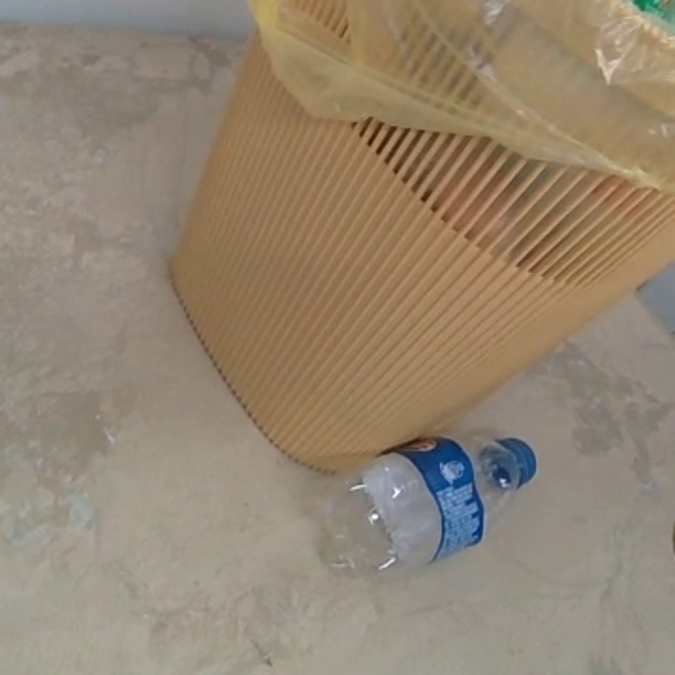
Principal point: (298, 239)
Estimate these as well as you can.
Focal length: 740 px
Query: Give three numbers, x, y, z, in millimeters: the position of the bottle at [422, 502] relative to the camera, with axes x forward, y right, z down.
Result: (384, 65, 138)
